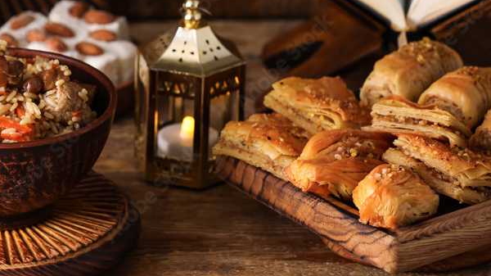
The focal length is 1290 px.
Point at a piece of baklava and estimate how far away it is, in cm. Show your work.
Pixel: (317, 104)
Endpoints: (267, 94), (368, 115)
Size in the image = sqrt((368 - 267)**2 + (115 - 94)**2) = 103 px
Physical size ~ 7.7 cm
Depth = focal length * physical size / size in the image = 1290 * 7.7 / 103 = 96.4 cm
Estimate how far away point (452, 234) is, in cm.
84.5
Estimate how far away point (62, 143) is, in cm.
84.9
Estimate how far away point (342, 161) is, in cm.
87.2
